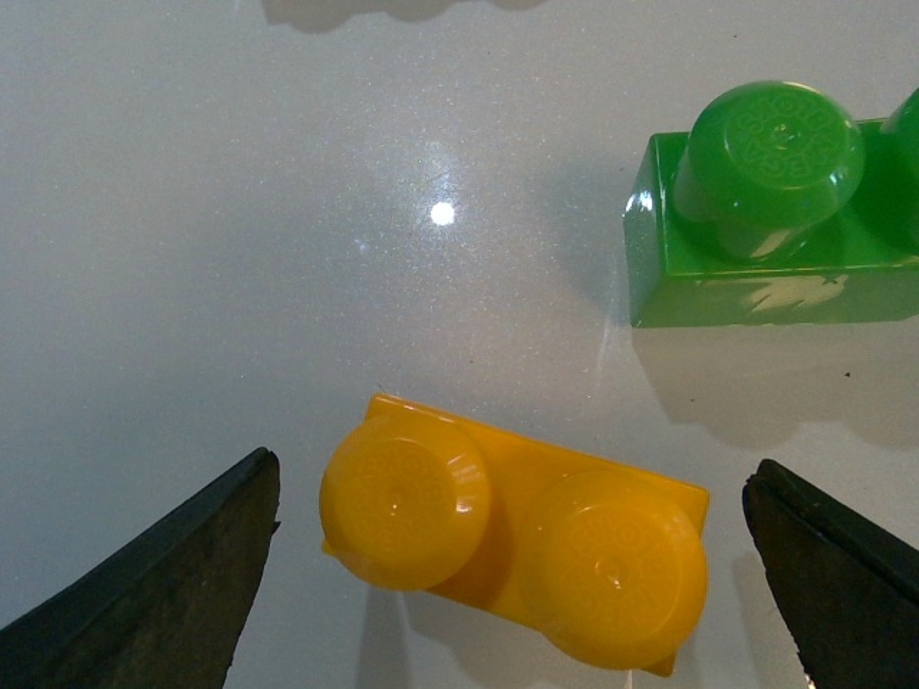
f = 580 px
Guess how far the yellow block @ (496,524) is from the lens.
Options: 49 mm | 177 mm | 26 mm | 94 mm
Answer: 94 mm
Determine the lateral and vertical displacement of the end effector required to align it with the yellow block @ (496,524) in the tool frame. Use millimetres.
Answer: 3 mm to the left, 2 mm down
